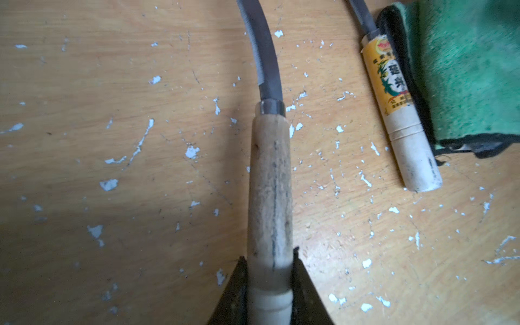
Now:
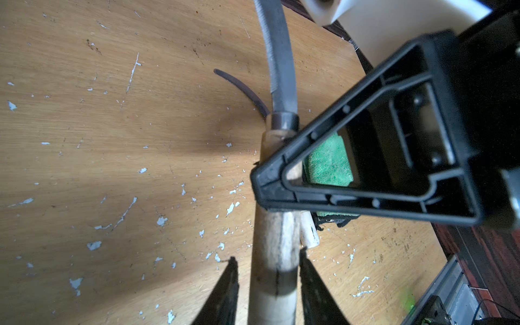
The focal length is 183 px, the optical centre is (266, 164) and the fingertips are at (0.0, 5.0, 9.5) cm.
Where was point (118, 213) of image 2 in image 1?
[132, 141]
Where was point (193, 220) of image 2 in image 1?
[236, 150]
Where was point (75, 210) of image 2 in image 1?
[77, 138]
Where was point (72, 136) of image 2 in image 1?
[53, 33]
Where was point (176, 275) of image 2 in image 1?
[221, 225]
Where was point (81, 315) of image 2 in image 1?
[110, 269]
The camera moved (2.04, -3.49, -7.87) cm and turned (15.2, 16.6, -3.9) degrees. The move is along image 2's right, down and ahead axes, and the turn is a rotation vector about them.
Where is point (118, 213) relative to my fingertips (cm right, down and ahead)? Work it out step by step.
In image 1: (132, 141)
Lens distortion: small
With the camera's turn undone = (132, 141) rotated by (-15.2, -16.6, 3.9) degrees = (27, 176)
Shift in x = 27 − 118 = -91 px
Pixels from centre = 27 − 266 = -239 px
Depth = (focal length × move right − pixels from centre × move ahead) ÷ shift = (183 × 2.04 − (-239) × (-7.87)) ÷ (-91) = (373.32 − 1880.93) ÷ (-91) = -1507.61 ÷ (-91) = 16.6 cm
Right of the camera ≈ -13.5 cm
Down from the camera ≈ 4.1 cm
From the fingertips = (right, down, depth) − fingertips = (-13.5, 4.1, 16.6) − (0.0, 5.0, 9.5) = (-13.5, -0.9, 7.1) cm
Between the fingers? no
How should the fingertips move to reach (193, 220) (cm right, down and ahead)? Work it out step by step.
In image 1: (236, 150)
Lens distortion: small, but non-square pixels can throw off triangulation
Depth by eye ≈ 19.7 cm
Right of the camera ≈ -7.9 cm
Down from the camera ≈ 5.6 cm
From the fingertips = (right, down, depth) − fingertips = (-7.9, 5.6, 19.7) − (0.0, 5.0, 9.5) = (-7.9, 0.6, 10.2) cm
Between the fingers? no
